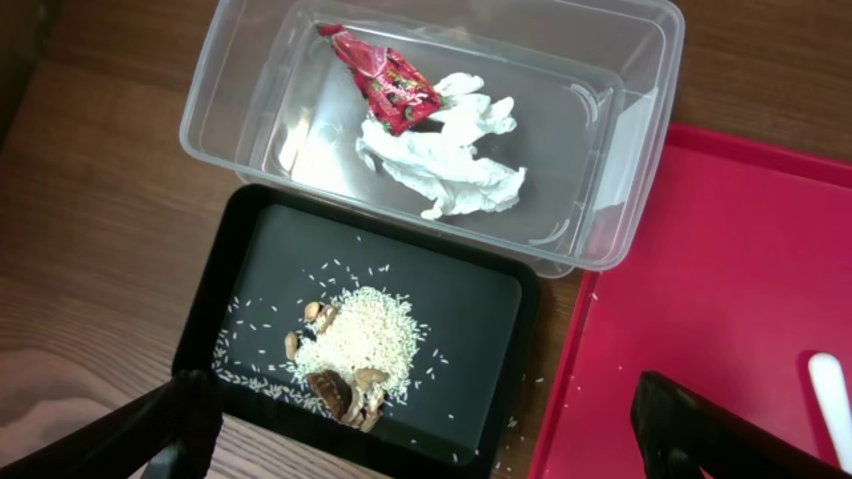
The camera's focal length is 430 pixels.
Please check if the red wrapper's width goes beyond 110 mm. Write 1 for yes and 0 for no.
0
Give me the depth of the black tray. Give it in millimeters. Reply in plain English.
The distance from the camera to the black tray is 393 mm.
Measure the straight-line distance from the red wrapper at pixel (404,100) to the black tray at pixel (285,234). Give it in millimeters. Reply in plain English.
Taking depth into account, the red wrapper at pixel (404,100) and the black tray at pixel (285,234) are 159 mm apart.
